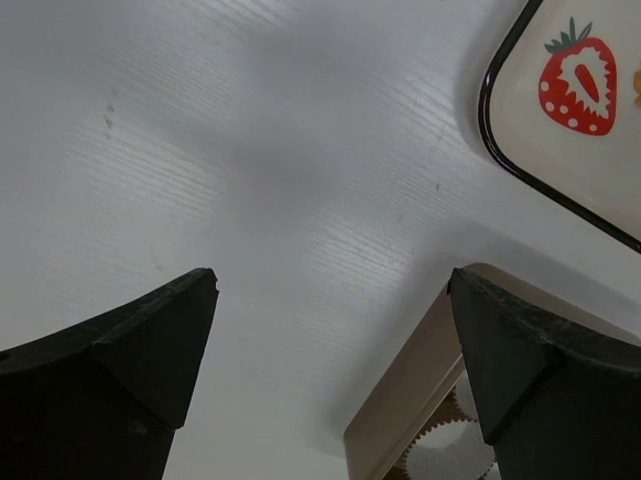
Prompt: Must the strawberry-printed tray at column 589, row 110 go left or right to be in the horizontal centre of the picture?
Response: Left.

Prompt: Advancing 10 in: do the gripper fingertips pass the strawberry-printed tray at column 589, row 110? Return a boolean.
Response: True

